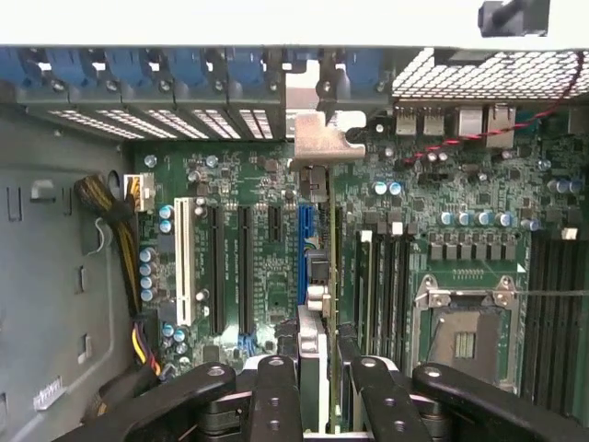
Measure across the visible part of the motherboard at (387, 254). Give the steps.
Actual size: about 30.2 cm
Opposite edges: (140, 258), (580, 252)
Size in pixels = sqrt((580 - 140)^2 + (258 - 252)^2) = 440 px
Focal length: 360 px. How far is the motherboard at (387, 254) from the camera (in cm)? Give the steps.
Depth = focal length * actual size / size in pixels = 360 * 30.2 / 440 = 24.7 cm
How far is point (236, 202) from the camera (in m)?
0.247
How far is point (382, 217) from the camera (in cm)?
24.9
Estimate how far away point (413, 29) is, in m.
0.095
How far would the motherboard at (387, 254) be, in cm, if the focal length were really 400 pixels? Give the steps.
Depth = focal length * actual size / size in pixels = 400 * 30.2 / 440 = 27.5 cm
